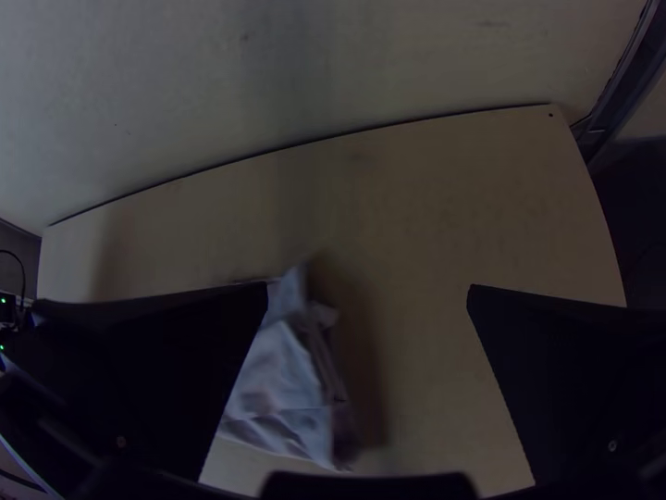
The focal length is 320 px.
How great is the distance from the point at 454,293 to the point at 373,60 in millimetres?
277

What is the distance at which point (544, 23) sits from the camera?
22.8 cm

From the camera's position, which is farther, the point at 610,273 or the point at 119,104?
the point at 119,104

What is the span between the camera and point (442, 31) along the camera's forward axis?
263 millimetres

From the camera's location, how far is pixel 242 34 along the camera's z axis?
0.263 metres

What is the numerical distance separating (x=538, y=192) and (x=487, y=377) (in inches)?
9.06

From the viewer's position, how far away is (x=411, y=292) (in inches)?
13.61

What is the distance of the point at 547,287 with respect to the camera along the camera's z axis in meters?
0.301

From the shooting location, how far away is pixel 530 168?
1.099ft

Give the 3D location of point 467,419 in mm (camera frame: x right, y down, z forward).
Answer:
(141, 195, 295)

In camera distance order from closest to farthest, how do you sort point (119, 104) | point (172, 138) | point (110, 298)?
1. point (119, 104)
2. point (172, 138)
3. point (110, 298)

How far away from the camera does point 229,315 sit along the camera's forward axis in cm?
8.6

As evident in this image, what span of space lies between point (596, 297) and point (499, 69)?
12.11 inches

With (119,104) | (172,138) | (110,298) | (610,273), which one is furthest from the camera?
(110,298)

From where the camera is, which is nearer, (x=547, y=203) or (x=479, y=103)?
(x=547, y=203)

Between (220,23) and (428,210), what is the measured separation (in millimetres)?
314

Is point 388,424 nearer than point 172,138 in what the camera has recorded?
Yes

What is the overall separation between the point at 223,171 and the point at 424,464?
1.574 feet

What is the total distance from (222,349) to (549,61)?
17.67 inches

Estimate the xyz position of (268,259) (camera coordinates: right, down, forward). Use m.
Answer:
(-0.082, 0.013, 0.400)

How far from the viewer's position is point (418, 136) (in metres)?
0.386

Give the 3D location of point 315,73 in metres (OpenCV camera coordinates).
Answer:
(-0.024, -0.201, 0.326)

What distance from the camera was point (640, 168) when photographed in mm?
470
